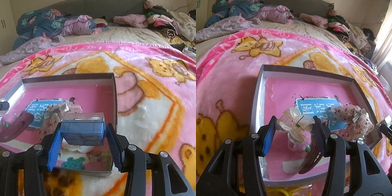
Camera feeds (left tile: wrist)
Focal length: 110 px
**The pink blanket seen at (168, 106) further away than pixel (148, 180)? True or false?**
True

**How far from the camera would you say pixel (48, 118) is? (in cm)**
From the viewpoint of this photo, pixel (48, 118) is 17.3 centimetres away.

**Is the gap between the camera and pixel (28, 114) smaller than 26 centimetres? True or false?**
True

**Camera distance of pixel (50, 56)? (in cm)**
Pixel (50, 56) sits 54.1 centimetres from the camera.

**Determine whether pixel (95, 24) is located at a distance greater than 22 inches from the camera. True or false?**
True

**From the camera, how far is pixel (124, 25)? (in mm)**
The depth of pixel (124, 25) is 1306 millimetres.

